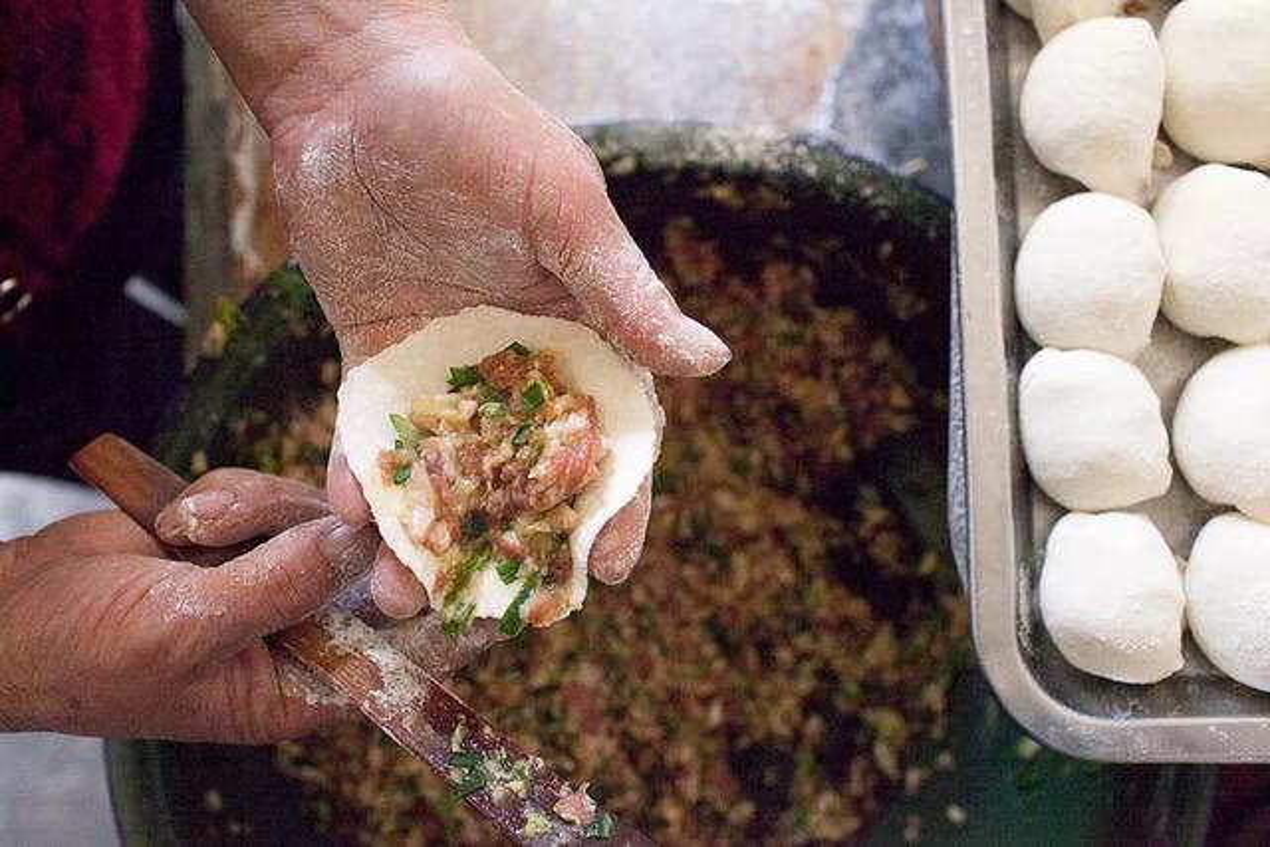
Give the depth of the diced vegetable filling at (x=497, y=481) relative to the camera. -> 60 cm
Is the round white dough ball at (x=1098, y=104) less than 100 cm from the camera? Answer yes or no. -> Yes
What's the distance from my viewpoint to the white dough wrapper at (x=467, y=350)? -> 63 cm
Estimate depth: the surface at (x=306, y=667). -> 63 cm
